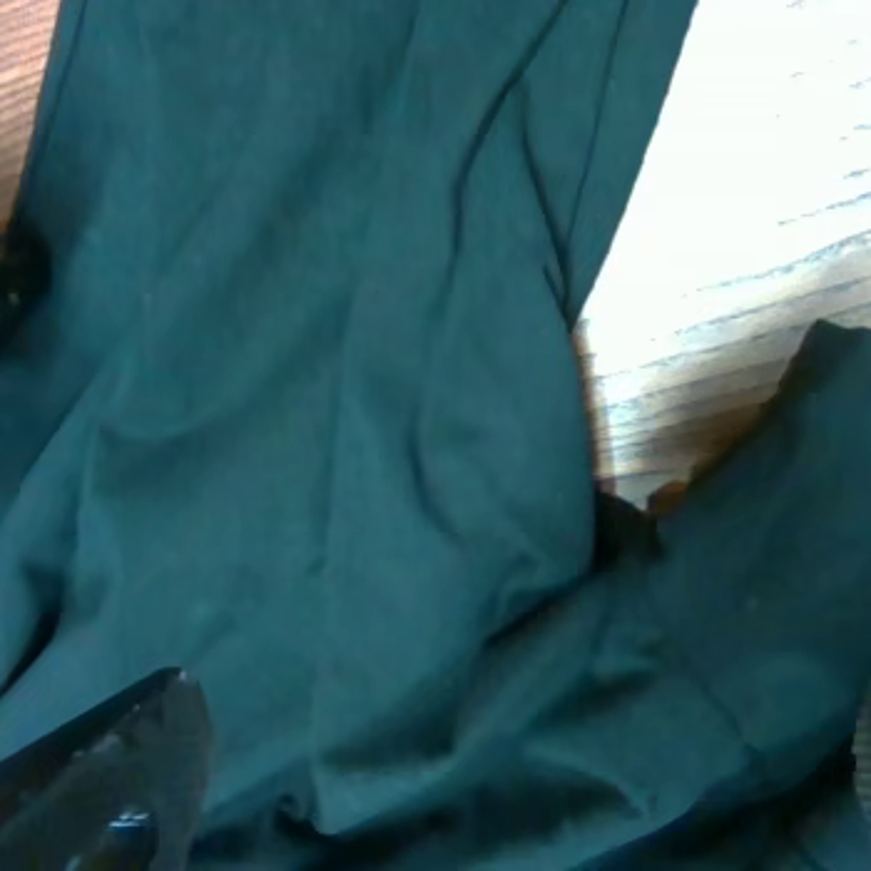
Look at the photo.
How far forward along the tool axis does the dark cloth located at column 533, row 680 sit relative to the gripper's fingertips?
Roughly 0.133 m

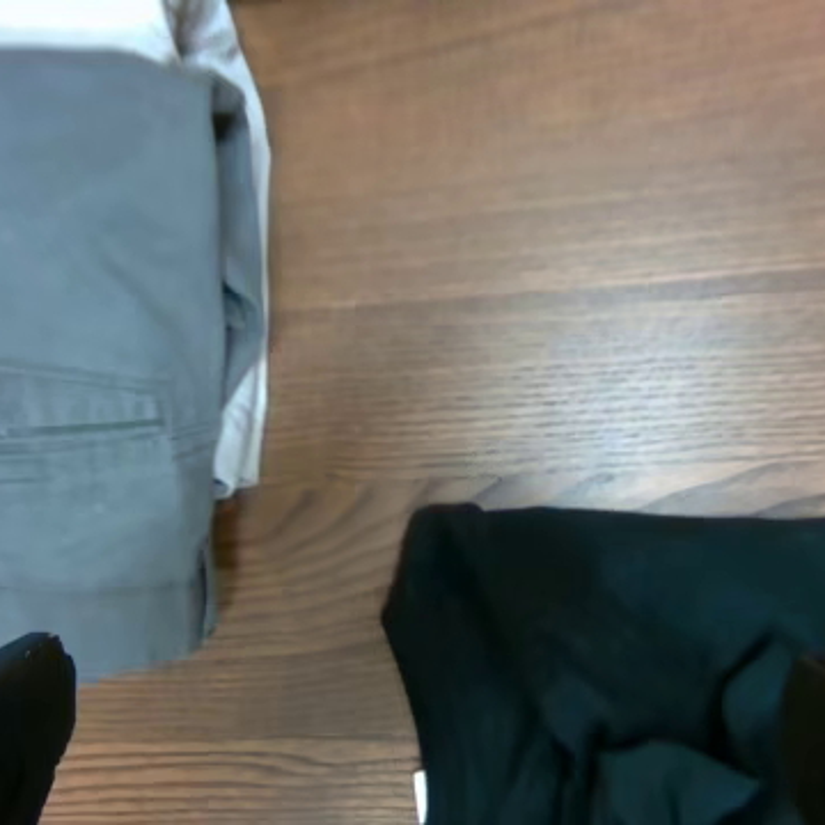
How far forward along the tool axis does the dark cloth located at column 603, row 631 sit relative to the gripper's fingertips?
Roughly 0.198 m

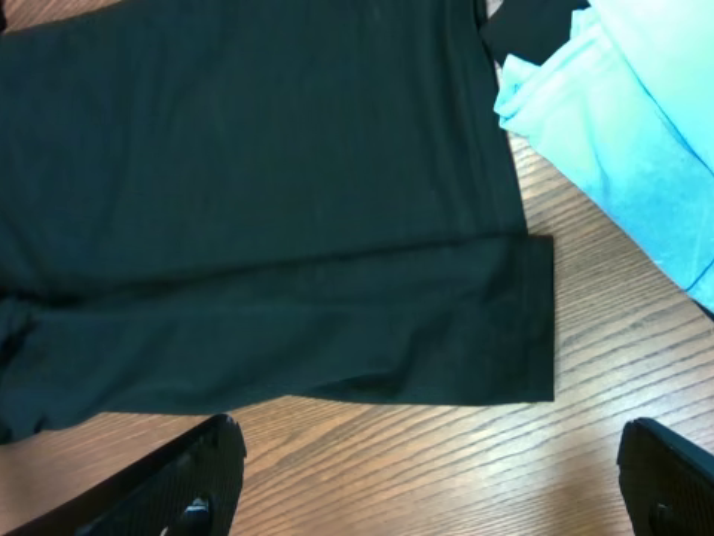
How far forward along the tool axis does the dark cloth located at column 525, row 32 sit relative to the gripper's fingertips?
Roughly 0.211 m

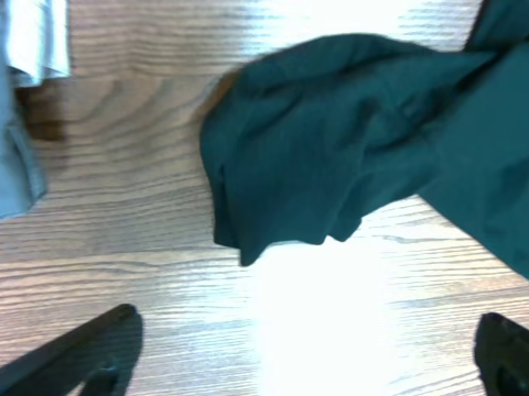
How far forward along the tool axis does the dark cloth located at column 506, row 128 sit relative to the gripper's fingertips?
Roughly 0.197 m

